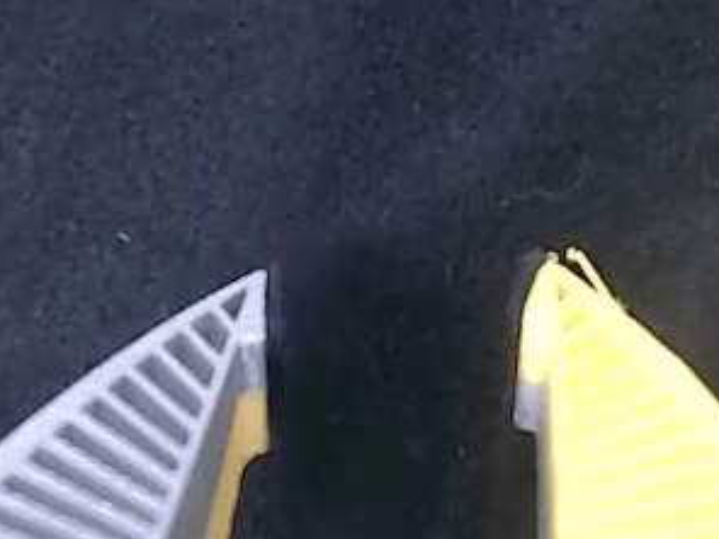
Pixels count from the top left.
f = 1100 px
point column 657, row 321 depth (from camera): 14 cm
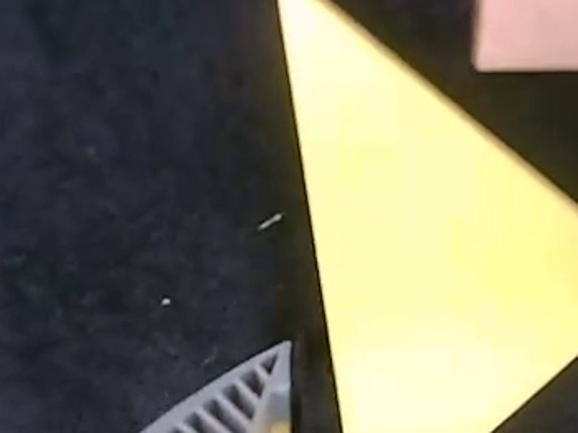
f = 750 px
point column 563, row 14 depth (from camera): 9 cm
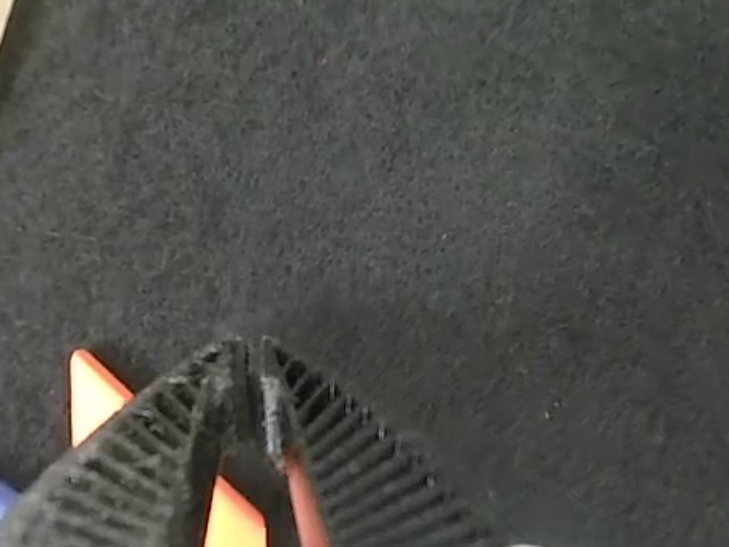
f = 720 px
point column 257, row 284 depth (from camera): 14 cm
